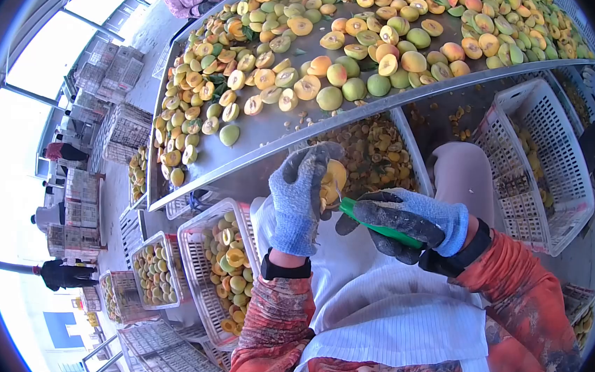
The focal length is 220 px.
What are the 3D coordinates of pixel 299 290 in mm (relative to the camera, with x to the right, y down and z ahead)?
(1, 136, 256)

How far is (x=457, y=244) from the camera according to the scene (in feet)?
0.61

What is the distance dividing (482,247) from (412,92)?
326 millimetres

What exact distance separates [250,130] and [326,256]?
0.39 metres

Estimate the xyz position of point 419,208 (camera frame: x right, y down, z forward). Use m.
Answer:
(0.127, 0.023, 0.197)

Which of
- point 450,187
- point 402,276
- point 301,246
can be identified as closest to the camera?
point 301,246

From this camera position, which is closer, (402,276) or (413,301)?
(413,301)

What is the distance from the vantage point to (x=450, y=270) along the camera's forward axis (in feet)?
0.70

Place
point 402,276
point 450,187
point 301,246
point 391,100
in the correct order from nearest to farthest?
point 301,246 < point 402,276 < point 450,187 < point 391,100

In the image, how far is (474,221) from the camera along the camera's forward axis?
0.611 ft

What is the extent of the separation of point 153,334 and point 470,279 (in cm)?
118.7

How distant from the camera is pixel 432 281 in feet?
0.91

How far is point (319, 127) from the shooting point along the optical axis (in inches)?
16.92

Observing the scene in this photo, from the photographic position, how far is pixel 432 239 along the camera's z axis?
19.7 cm

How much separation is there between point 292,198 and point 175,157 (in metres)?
0.65

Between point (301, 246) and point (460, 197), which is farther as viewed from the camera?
point (460, 197)

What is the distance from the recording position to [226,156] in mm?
613

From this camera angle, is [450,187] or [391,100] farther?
[391,100]

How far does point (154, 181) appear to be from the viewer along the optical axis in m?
0.74

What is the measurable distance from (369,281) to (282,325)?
0.17 metres

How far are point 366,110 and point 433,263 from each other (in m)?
0.31

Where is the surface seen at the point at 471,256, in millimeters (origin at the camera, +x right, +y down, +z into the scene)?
(206, 84, 182)

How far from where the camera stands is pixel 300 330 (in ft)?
0.85
